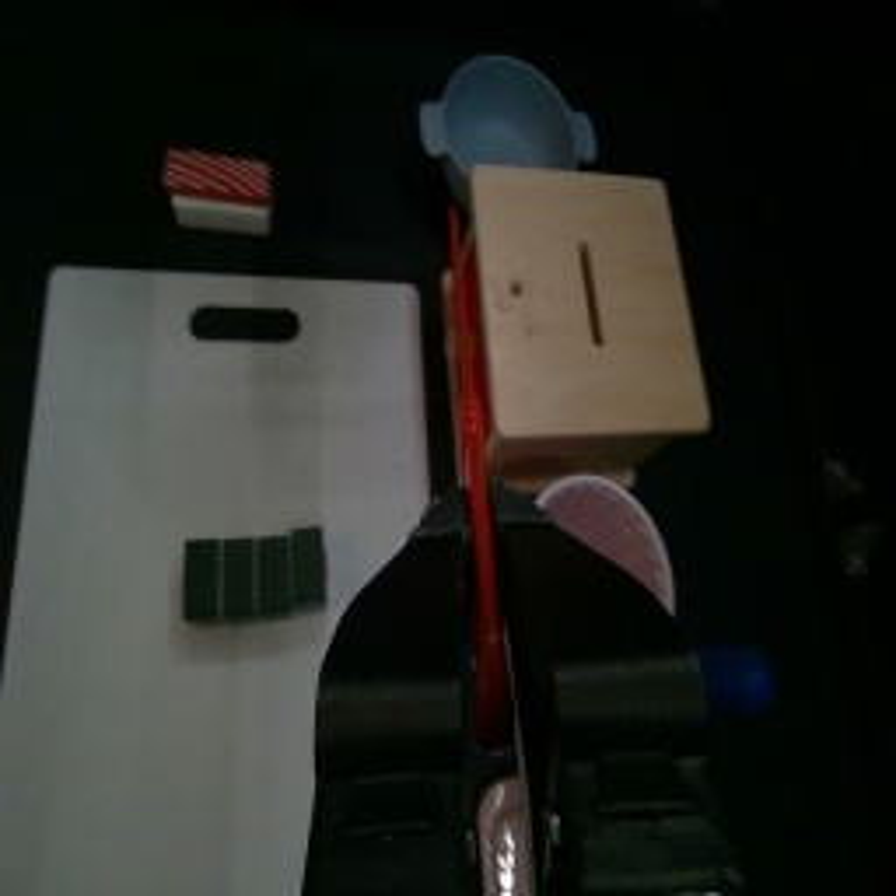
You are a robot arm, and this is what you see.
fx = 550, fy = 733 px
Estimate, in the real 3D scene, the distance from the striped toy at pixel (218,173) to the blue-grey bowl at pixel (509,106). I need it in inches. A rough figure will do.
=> 10 in
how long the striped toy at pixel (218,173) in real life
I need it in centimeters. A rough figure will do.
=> 7 cm
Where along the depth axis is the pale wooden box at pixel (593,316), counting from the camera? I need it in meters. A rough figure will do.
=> 0.37 m
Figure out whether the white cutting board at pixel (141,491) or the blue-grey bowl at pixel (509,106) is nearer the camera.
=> the white cutting board
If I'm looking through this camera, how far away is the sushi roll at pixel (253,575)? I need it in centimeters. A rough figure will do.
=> 36 cm
